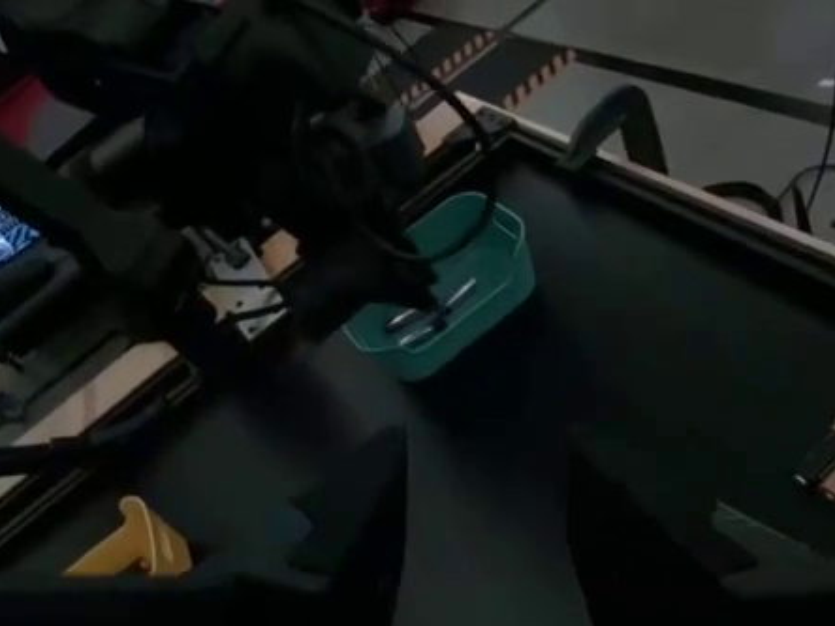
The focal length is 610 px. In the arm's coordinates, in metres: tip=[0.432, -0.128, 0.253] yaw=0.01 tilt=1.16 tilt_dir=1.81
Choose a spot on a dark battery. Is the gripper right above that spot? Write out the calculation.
Dark battery: pixel (826, 453)
Spot straight below the gripper: below the image
Offset right in the image ~ 0.094 m
Offset up in the image ~ 0.109 m
Image right, in the arm's axes = (cos(yaw), sin(yaw)) = (cos(0.01), sin(0.01)) = (1.000, 0.010)
Image up, in the arm's axes = (-sin(yaw), cos(yaw)) = (-0.010, 1.000)
Move = offset right * image right + offset up * image up = 0.094 * (1.000, 0.010) + 0.109 * (-0.010, 1.000) = (0.093, 0.110) m
Target = tip + move = (0.432, -0.128) + (0.093, 0.110) = (0.525, -0.018) m
Distance to move = sqrt(0.093**2 + 0.110**2) = 0.144 m
Lined up (within 0.02 m)? 0.144 >= 0.02, so no
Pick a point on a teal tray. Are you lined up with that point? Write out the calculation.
Teal tray: pixel (493, 262)
Spot straight below the gripper: below the image
Offset right in the image ~ -0.069 m
Offset up in the image ~ 0.342 m
Image right, in the arm's axes = (cos(yaw), sin(yaw)) = (cos(0.01), sin(0.01)) = (1.000, 0.010)
Image up, in the arm's axes = (-sin(yaw), cos(yaw)) = (-0.010, 1.000)
Move = offset right * image right + offset up * image up = -0.069 * (1.000, 0.010) + 0.342 * (-0.010, 1.000) = (-0.072, 0.341) m
Target = tip + move = (0.432, -0.128) + (-0.072, 0.341) = (0.360, 0.213) m
Distance to move = sqrt((-0.072)**2 + 0.341**2) = 0.349 m
Lined up (within 0.02 m)? 0.349 >= 0.02, so no
